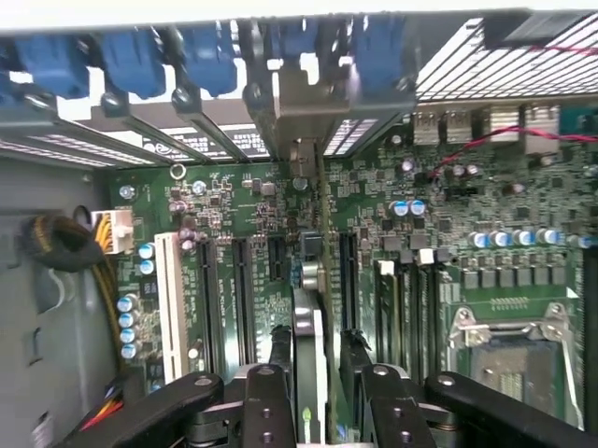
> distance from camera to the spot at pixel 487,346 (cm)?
21.6 centimetres.
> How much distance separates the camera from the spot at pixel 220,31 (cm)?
8.7 centimetres.
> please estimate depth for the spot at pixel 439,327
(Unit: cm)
21.6 centimetres.
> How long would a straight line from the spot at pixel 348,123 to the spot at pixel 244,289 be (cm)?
12.6 centimetres.
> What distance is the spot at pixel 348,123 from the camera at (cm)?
12.2 centimetres.
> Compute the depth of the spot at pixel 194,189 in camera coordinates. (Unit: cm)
21.1 centimetres.
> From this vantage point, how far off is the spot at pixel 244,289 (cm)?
21.4 centimetres.
